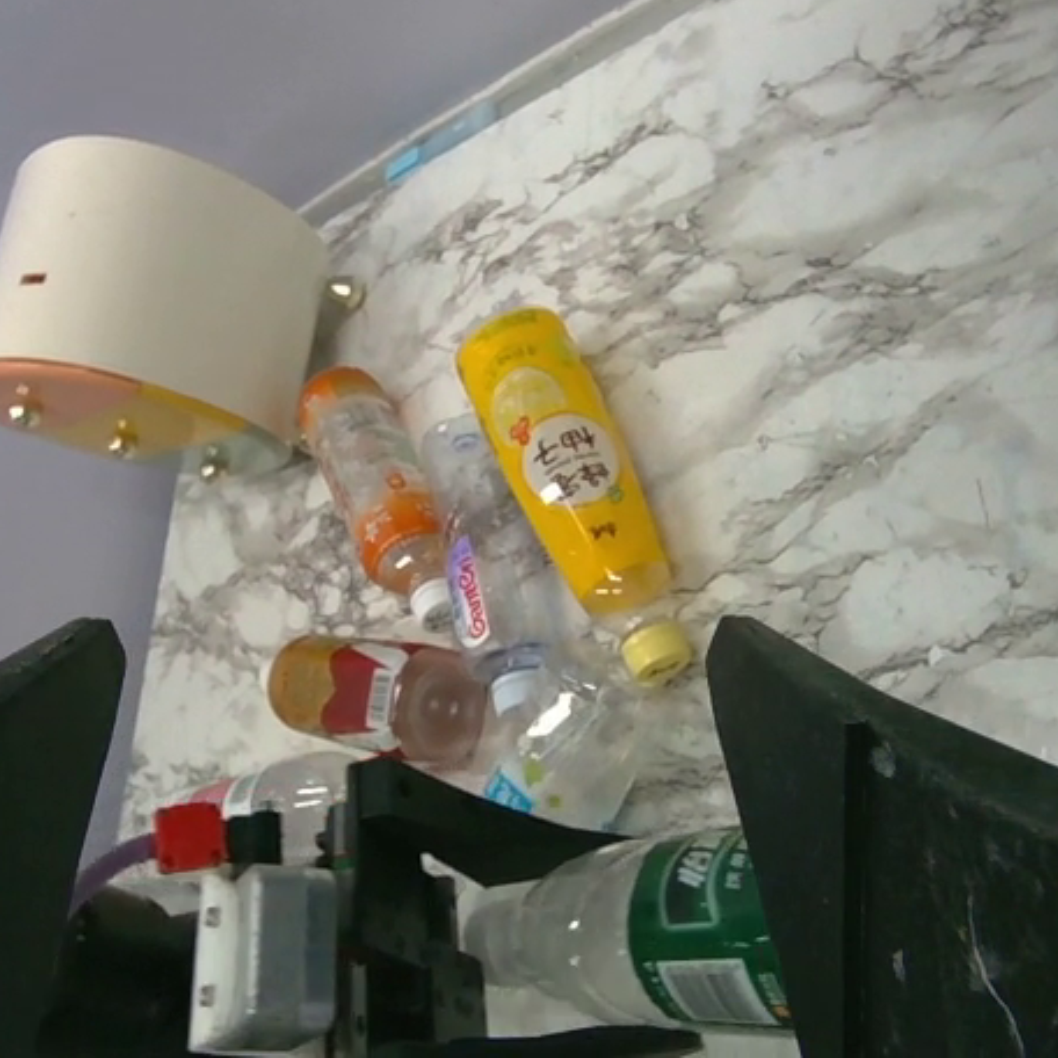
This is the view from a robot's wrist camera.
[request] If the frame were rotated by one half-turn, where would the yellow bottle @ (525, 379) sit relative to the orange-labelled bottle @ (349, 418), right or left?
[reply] Left
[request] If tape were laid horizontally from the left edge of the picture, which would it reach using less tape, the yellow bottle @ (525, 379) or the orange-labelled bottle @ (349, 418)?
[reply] The orange-labelled bottle
